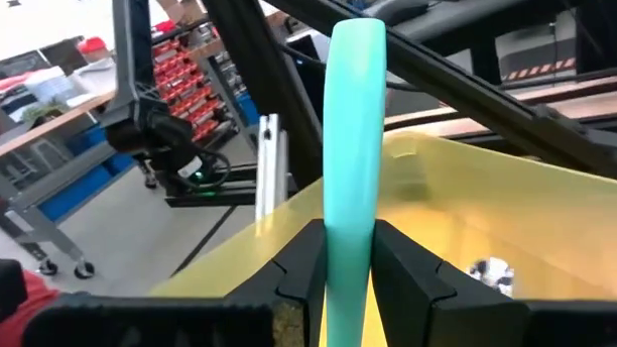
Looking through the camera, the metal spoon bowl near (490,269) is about 19.3 cm away.
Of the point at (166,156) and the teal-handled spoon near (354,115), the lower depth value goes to the teal-handled spoon near (354,115).
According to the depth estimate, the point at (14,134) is 206.0 cm from the camera.
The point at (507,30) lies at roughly 50.2 cm from the camera.
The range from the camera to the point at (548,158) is 21.4 cm.
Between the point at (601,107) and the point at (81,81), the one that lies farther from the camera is the point at (81,81).
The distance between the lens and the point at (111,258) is 220.6 cm.
